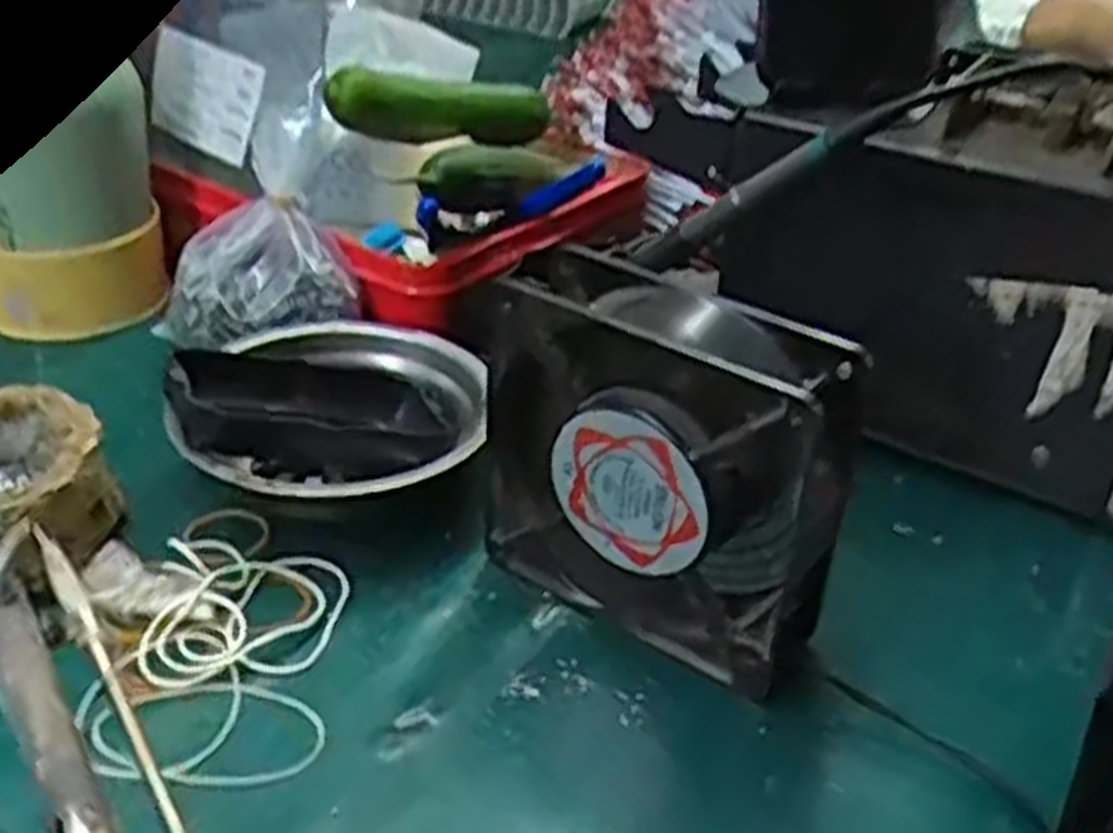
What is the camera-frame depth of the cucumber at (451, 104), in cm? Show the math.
Opposite edges: (322, 95), (549, 122)
True size across the view ≈ 11.5 cm
Apparent size = √((549 - 322)² + (122 - 95)²) = 229 px
Focal length ≈ 1180 px
Distance = focal length × true size / apparent size = 1180 × 11.5 / 229 = 59.3 cm
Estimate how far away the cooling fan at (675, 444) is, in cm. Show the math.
Opposite edges: (533, 256), (762, 696)
True size across the view ≈ 17.0 cm
Apparent size = √((762 - 533)² + (696 - 256)²) = 496 px
Distance = focal length × true size / apparent size = 1180 × 17.0 / 496 = 40.4 cm
